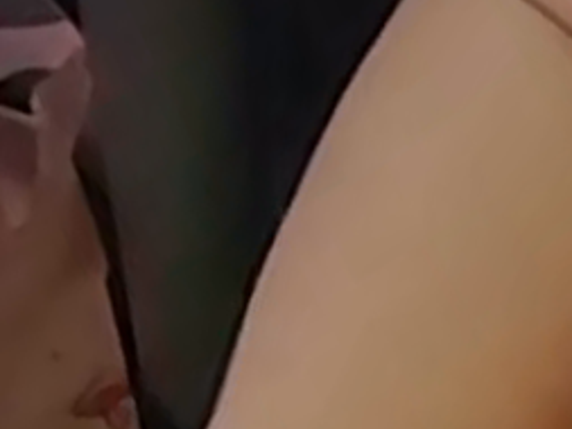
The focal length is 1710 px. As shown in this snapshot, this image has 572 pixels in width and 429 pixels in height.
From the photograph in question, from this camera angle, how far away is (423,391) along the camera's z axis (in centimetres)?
27.0

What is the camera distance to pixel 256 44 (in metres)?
1.23

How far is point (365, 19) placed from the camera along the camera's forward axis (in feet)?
4.33

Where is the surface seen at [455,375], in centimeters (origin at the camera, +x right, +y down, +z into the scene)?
(2.7, 2.6, 27.4)

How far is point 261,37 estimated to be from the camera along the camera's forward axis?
1.24 metres

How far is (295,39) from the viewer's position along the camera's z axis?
1.26 m

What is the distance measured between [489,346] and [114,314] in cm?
68.1

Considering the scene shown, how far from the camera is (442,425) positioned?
26.8 cm

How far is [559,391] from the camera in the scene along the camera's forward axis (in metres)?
0.29

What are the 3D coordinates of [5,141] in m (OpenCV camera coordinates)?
(-0.153, -0.040, 0.930)

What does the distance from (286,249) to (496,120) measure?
4.7 centimetres

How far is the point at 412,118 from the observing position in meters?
0.33

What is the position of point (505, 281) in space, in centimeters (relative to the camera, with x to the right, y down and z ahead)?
(3.7, 1.1, 29.0)

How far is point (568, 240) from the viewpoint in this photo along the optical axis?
30.0 cm

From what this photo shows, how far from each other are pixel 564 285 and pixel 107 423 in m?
0.70
